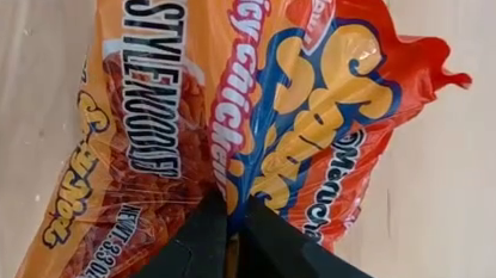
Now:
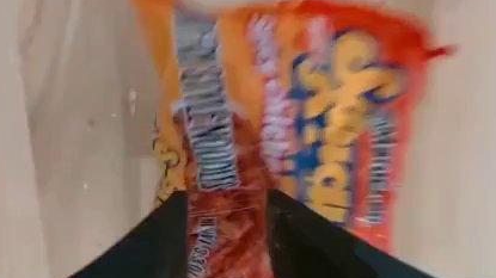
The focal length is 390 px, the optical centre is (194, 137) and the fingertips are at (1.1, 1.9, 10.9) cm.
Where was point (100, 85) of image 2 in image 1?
[50, 95]
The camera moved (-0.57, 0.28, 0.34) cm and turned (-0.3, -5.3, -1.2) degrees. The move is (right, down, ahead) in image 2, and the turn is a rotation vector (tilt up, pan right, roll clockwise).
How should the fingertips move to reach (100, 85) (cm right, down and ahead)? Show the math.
Same point in image 1: (50, 95)
Lens distortion: small
With the camera's turn undone = (50, 95) rotated by (0.3, 5.3, 1.2) degrees = (91, 92)
Disparity in x = 91 − 100 = -9 px, too small to triangulate
Estimated depth ≈ 18.0 cm
Right of the camera = (x − centre x) × depth ÷ focal length = (100 − 194) × 18.0 ÷ 390 = -4.3 cm
Down from the camera = (y − centre y) × depth ÷ focal length = (85 − 137) × 18.0 ÷ 390 = -2.4 cm
From the fingertips = (right, down, depth) − fingertips = (-4.3, -2.4, 18.0) − (1.1, 1.9, 10.9) = (-5.4, -4.3, 7.1) cm
Would closing now pinch that exact spot? no
